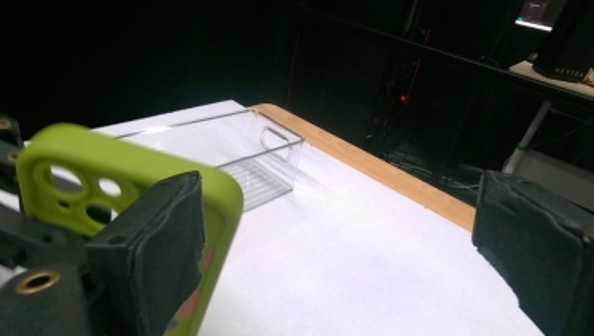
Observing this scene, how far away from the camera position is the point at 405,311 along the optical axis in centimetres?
30.8

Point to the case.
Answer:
[75,174]

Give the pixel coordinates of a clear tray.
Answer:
(257,160)

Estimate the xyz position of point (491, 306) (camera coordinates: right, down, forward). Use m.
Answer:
(0.188, 0.134, 0.327)

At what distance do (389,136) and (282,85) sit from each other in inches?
31.92

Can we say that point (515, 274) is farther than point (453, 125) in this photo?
No

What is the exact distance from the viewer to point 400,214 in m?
0.431

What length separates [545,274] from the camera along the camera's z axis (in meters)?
0.069

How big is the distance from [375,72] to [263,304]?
1385 millimetres

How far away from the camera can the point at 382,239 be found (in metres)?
0.385

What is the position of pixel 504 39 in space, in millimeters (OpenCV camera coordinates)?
(828, -516, 1343)

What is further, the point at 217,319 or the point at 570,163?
the point at 570,163

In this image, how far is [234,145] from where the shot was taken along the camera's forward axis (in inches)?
20.13

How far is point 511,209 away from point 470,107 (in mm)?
1627

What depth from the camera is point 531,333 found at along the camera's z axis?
1.009 feet

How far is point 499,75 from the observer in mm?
964

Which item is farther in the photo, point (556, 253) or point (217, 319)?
point (217, 319)

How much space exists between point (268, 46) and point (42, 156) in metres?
1.363

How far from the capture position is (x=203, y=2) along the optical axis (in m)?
1.066
